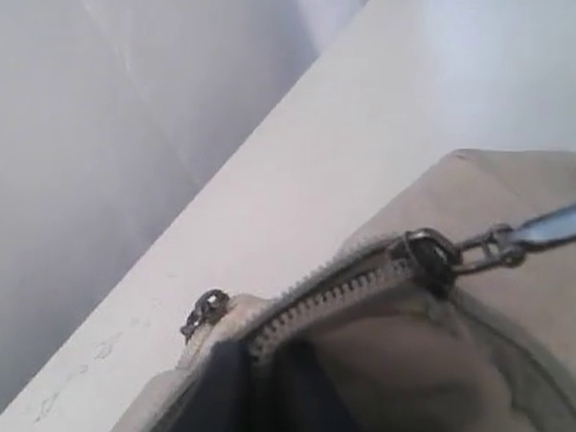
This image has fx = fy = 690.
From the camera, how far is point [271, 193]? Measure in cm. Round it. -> I'd say 53 cm.
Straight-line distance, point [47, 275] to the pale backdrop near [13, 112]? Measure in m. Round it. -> The distance is about 0.12 m.
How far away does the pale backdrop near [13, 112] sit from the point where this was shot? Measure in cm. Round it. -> That's 43 cm.
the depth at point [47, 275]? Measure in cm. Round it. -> 48 cm.
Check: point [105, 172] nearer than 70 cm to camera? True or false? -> true
